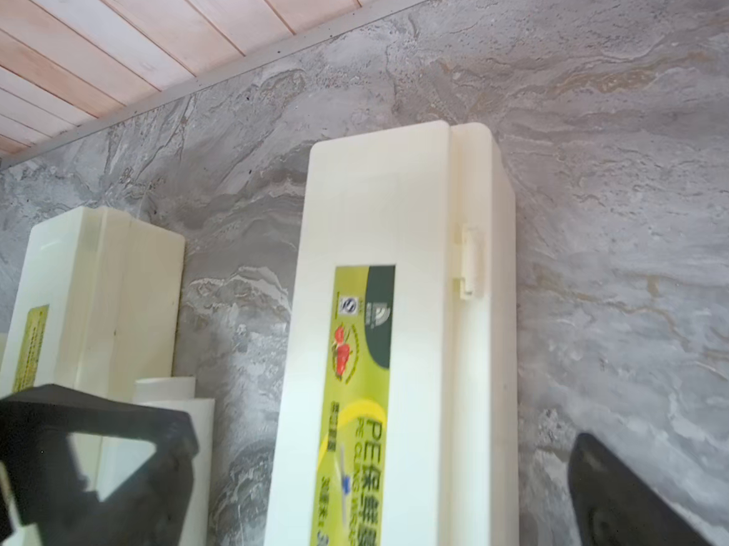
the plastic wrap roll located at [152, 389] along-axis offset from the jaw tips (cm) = 14
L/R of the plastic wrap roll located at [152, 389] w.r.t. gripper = left
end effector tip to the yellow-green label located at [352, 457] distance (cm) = 7
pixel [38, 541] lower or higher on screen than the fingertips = lower
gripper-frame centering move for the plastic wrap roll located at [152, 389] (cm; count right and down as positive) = (-16, 13)
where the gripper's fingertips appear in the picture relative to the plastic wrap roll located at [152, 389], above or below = below
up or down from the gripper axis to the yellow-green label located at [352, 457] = down
